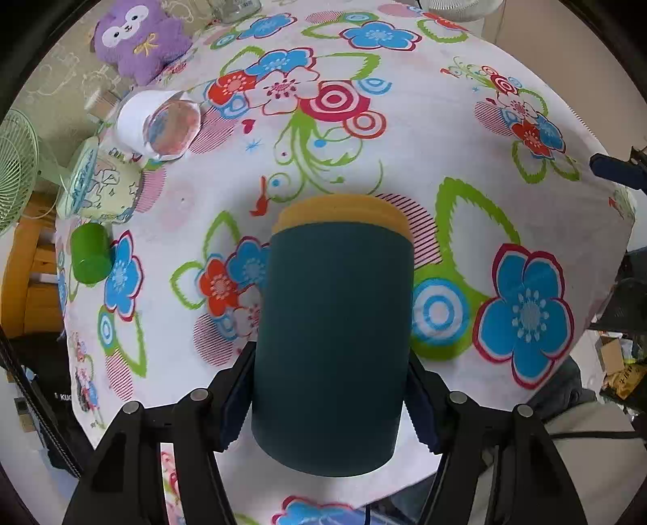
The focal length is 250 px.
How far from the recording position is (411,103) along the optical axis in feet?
0.474

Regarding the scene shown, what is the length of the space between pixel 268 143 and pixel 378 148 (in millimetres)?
82

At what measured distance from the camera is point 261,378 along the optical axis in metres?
0.087

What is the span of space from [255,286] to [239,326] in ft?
0.097

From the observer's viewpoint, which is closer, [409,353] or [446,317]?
[409,353]

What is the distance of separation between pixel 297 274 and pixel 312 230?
0.055ft

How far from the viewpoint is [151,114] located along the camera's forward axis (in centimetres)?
12.7

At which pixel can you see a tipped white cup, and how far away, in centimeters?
(158, 120), 14.0 centimeters

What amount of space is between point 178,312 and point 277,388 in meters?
0.131

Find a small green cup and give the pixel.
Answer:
(90, 252)

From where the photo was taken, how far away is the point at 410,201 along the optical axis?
0.140m

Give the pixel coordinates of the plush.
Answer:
[139, 34]

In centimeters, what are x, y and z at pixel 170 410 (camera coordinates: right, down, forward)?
(-5.4, 4.5, 6.6)

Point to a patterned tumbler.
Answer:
[101,181]

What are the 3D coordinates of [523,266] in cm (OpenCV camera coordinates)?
(12.6, -1.0, 12.1)

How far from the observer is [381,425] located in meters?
0.080

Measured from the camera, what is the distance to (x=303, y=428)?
0.075 metres

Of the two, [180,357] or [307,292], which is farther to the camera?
[180,357]

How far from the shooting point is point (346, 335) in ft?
0.265

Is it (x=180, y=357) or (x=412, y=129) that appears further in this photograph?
(x=180, y=357)

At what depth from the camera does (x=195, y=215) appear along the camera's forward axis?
0.565 ft
